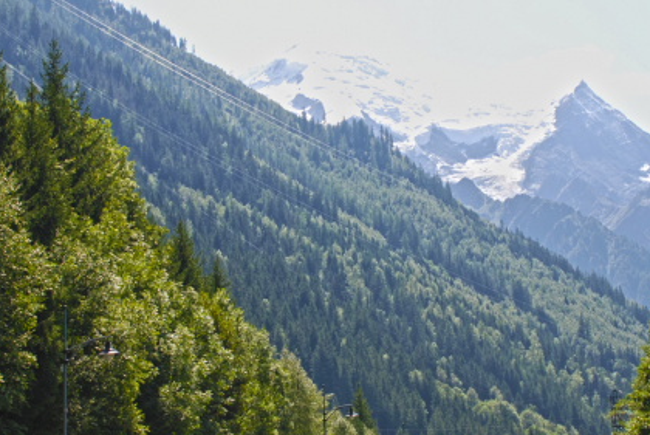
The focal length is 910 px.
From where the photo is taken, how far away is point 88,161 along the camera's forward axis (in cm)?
5288

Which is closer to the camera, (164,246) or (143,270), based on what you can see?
(143,270)

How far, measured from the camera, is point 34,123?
4491 cm

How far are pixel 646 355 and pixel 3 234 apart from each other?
120ft

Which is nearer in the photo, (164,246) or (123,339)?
(123,339)

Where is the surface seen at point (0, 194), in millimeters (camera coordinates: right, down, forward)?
(-11965, -852, 34160)

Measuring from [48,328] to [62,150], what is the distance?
14.9 metres

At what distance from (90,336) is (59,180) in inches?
345

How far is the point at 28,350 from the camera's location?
37055 mm

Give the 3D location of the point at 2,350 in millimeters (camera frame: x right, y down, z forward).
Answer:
(-11194, 4633, 32039)

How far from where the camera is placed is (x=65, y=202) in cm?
4429

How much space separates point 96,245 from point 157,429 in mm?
10810

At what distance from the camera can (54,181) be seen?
1716 inches

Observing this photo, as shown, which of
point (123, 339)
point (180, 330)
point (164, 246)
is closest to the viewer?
point (123, 339)

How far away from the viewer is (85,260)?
132 ft

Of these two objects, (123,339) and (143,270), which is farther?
(143,270)

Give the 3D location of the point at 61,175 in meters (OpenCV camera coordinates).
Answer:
(-12.61, -1.99, 44.12)

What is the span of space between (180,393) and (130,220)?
59.9ft

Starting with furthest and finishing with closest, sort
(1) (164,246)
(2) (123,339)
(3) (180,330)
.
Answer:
(1) (164,246)
(3) (180,330)
(2) (123,339)

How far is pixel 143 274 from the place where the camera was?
1972 inches

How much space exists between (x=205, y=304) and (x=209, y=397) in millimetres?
14661

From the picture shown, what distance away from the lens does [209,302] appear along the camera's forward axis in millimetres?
66976

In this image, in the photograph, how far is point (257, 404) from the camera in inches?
2659
